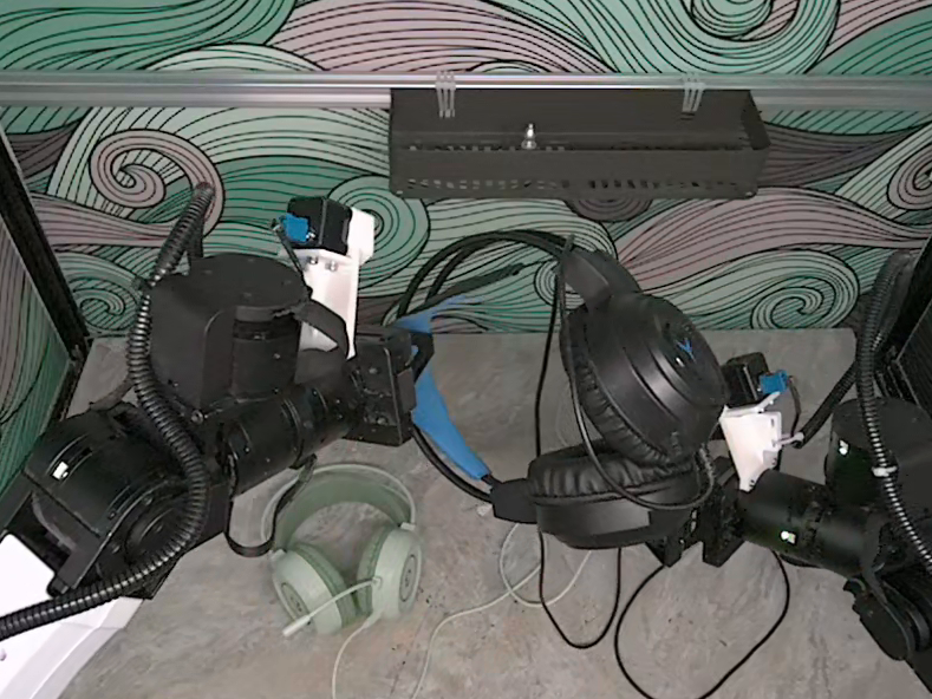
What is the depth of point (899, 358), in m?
1.299
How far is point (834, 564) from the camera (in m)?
0.588
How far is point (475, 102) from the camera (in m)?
0.976
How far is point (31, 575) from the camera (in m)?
0.382
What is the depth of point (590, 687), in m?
0.912
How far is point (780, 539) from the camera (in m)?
0.608
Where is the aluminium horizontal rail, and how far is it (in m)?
(8, 91), 0.969 m
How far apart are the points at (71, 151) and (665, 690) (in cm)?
94.5
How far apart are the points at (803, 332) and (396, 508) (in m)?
0.693
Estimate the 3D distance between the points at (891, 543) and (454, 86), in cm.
67.2
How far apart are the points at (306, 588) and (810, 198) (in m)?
0.816
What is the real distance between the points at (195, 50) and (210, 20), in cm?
4.1
